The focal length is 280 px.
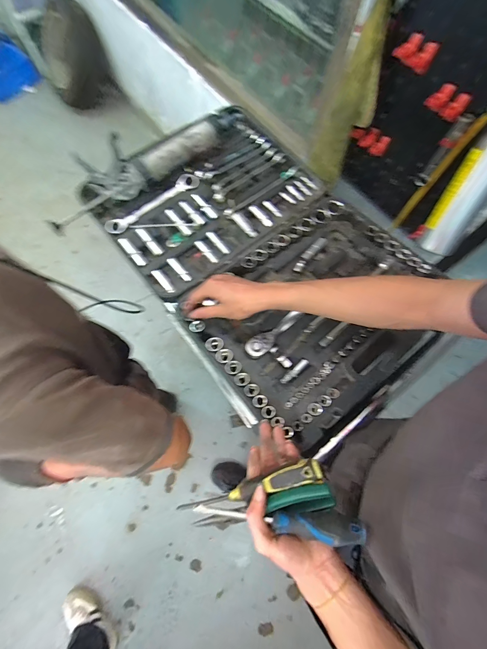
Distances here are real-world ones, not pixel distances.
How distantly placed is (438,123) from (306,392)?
2.116 ft

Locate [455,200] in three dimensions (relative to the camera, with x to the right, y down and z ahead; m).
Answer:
(0.428, -0.251, 0.576)

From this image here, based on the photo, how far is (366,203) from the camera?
3.033 ft

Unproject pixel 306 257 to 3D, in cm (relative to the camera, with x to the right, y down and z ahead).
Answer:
(13.6, -14.5, 61.7)

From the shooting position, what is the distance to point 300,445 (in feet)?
1.517

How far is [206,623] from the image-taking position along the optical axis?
123.4 centimetres

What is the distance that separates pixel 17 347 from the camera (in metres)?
0.261

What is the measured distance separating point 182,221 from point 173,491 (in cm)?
130.3

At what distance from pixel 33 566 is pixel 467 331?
6.032 feet

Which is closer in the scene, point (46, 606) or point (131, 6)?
point (46, 606)

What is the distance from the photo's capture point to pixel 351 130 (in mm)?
763

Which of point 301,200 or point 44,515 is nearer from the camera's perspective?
point 301,200

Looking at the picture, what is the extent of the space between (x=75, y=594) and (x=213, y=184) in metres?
1.722

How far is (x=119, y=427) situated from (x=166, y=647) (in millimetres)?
1525

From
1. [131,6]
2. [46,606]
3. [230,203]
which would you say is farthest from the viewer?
[131,6]

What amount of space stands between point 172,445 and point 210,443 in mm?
1130

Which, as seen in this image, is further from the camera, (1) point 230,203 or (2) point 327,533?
(1) point 230,203

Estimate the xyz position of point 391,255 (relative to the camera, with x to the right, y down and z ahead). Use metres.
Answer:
(0.318, -0.149, 0.615)

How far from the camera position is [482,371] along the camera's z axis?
0.337 metres

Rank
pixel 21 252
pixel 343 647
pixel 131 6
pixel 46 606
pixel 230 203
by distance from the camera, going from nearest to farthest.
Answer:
pixel 343 647 < pixel 230 203 < pixel 46 606 < pixel 131 6 < pixel 21 252

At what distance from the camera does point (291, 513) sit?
352 mm

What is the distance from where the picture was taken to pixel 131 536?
1331mm

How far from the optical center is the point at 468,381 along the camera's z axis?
1.140 ft
